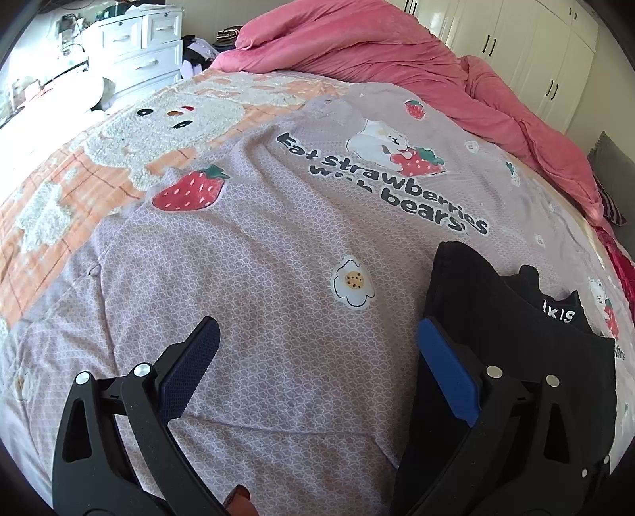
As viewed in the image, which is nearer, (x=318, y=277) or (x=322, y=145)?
(x=318, y=277)

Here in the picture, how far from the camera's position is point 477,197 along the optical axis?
0.905ft

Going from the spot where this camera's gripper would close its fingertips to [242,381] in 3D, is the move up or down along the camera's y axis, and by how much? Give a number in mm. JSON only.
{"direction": "down", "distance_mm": 34}

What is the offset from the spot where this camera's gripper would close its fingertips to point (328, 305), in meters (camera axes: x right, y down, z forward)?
(0.007, -0.003, 0.017)

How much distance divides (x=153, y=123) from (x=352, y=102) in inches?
14.96

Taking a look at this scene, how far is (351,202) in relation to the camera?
218 mm

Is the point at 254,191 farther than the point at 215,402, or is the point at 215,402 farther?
the point at 254,191

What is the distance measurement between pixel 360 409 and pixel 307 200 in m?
0.153

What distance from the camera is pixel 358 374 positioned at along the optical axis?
0.124m

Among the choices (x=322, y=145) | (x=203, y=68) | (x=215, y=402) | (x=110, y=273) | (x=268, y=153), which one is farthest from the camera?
(x=203, y=68)

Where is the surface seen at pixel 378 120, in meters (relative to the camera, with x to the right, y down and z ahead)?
(0.107, -0.232, 0.373)

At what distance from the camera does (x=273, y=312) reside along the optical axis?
0.459 feet

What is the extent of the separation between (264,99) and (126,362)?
44.4cm

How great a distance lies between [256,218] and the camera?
0.176 meters

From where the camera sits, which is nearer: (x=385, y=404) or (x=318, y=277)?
(x=385, y=404)

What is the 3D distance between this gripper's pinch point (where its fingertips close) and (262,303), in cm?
3.5

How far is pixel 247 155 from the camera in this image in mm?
213

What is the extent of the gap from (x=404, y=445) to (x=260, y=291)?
0.426ft

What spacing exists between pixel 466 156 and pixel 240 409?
48.5cm

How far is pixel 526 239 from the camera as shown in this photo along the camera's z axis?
25.4 centimetres

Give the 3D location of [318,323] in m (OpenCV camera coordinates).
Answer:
(0.001, 0.042, 0.141)

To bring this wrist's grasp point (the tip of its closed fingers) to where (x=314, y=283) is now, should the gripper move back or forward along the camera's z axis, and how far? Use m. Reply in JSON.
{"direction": "forward", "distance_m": 0.024}

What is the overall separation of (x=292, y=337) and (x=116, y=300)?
120 mm

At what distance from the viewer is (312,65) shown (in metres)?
0.596

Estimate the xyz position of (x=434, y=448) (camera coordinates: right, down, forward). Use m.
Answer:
(0.064, 0.107, 0.090)

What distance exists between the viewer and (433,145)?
0.349 m

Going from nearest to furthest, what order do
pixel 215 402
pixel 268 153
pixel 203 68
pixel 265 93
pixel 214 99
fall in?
1. pixel 215 402
2. pixel 268 153
3. pixel 214 99
4. pixel 265 93
5. pixel 203 68
